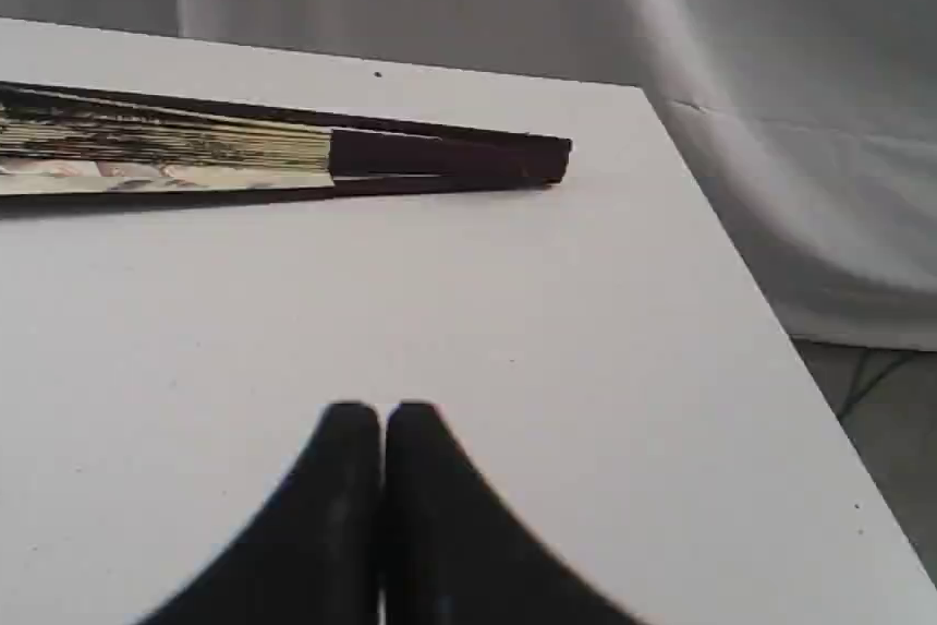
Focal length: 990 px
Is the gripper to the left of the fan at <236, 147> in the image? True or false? False.
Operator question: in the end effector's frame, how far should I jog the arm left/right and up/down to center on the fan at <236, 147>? 0.071 m left; 0.067 m down.
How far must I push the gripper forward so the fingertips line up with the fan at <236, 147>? 0.407 m forward.
